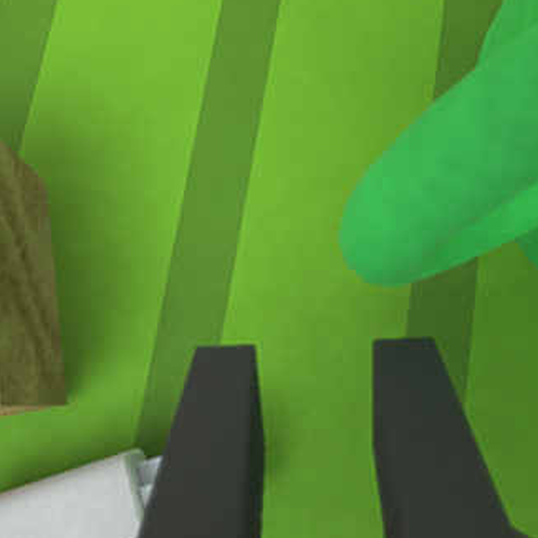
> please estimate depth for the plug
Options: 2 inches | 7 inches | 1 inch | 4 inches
4 inches
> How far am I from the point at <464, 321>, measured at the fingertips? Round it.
2 inches
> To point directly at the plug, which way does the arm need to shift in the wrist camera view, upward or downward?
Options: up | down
down
